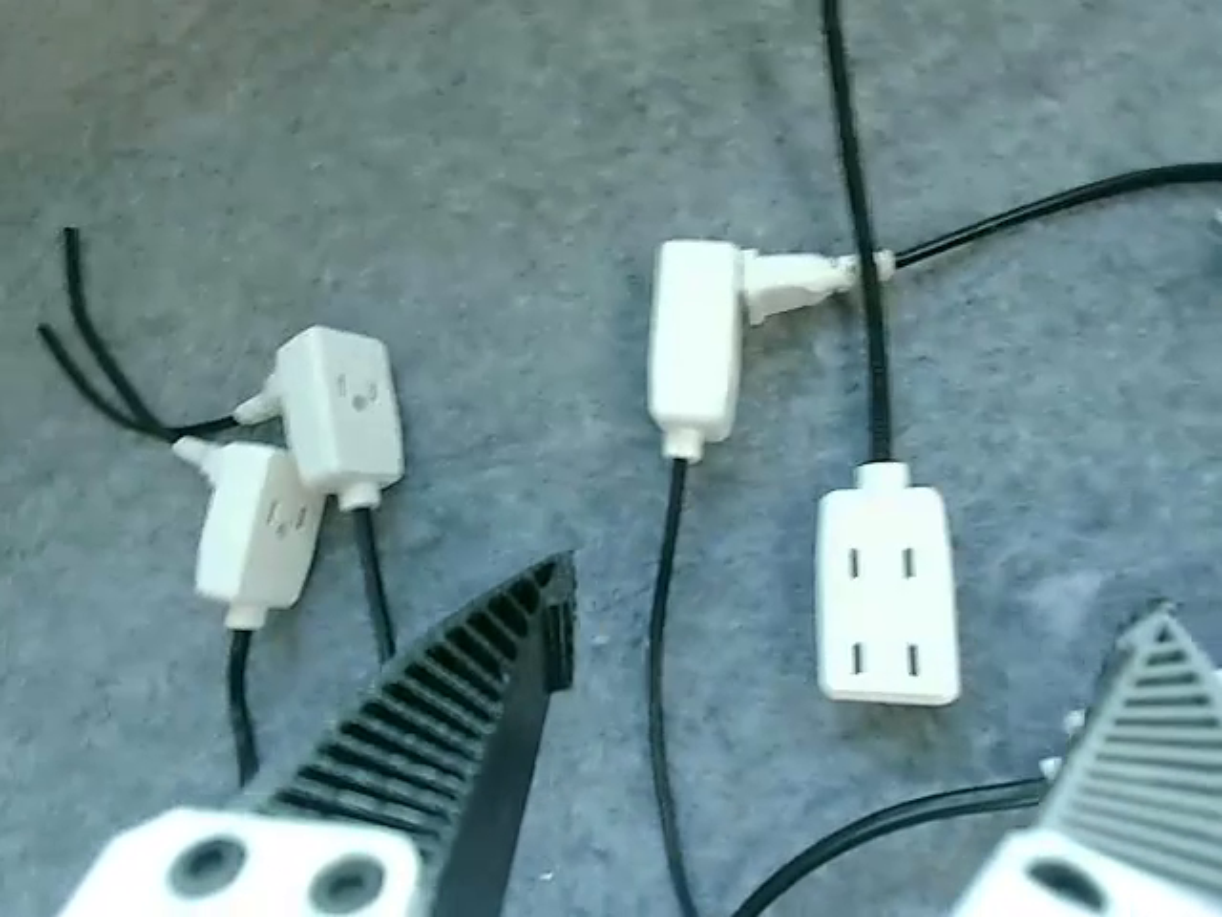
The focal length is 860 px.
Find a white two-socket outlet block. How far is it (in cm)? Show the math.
Pixel: (883, 593)
Edges: (887, 463), (887, 703)
Apparent size = 703 − 463 = 240 px
Physical size ≈ 6.0 cm
Distance = focal length × physical size ÷ apparent size = 860 × 6.0 ÷ 240 = 21.5 cm
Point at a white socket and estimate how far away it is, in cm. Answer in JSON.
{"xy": [694, 344], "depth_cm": 24.4}
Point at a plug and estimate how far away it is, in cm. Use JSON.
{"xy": [791, 285], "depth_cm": 25.4}
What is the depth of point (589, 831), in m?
0.241
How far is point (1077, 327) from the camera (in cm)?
23.2
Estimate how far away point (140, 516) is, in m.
0.352
